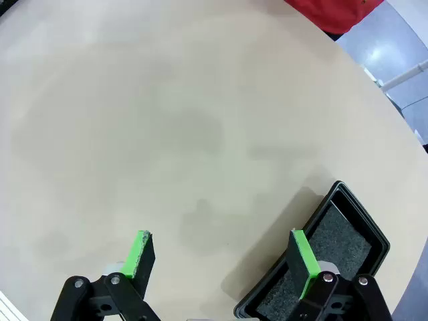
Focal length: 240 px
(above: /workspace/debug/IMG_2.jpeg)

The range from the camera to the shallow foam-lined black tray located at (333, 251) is 26 centimetres.
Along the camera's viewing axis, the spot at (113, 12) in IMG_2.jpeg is 27 centimetres out.
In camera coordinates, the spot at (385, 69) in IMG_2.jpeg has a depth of 132 centimetres.
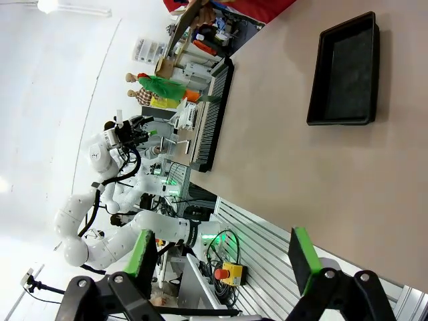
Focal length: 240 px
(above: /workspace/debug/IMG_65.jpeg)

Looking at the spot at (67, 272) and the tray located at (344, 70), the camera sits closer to the tray located at (344, 70).
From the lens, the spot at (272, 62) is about 63 centimetres away.
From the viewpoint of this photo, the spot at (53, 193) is 456 centimetres away.
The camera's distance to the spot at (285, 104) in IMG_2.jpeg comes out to 29 centimetres.
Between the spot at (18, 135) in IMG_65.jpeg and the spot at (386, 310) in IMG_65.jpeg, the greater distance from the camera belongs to the spot at (18, 135) in IMG_65.jpeg.
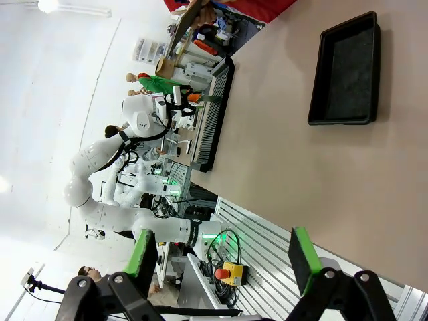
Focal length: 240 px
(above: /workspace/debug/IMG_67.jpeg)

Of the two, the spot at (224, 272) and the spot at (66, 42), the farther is the spot at (66, 42).
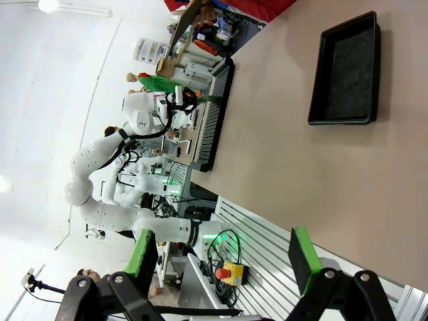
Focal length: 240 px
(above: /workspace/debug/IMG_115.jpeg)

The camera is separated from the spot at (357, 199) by 30 centimetres.
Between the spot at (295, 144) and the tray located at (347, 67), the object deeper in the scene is the spot at (295, 144).
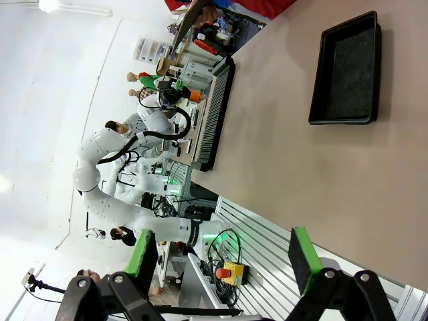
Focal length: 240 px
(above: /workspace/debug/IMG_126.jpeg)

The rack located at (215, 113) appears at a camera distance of 100 centimetres.
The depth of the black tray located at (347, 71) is 34 centimetres.
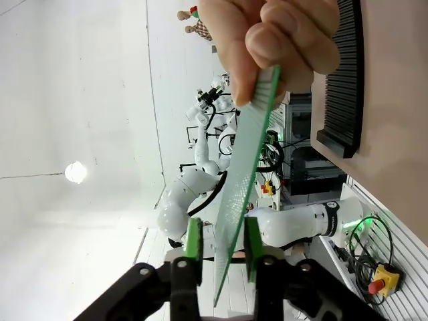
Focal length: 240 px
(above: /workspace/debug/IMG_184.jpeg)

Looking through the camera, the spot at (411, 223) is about 35 centimetres away.
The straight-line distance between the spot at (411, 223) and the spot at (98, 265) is 379 centimetres.
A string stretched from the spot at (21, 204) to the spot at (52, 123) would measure 201 centimetres.
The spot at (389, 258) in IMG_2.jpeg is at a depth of 28 centimetres.
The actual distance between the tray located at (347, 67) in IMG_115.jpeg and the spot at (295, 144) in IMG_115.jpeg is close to 19 centimetres.
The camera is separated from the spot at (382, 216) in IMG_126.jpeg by 25 centimetres.
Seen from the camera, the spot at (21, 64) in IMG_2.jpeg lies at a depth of 24 centimetres.
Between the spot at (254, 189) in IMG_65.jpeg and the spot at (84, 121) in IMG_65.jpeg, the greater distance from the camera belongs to the spot at (84, 121) in IMG_65.jpeg.
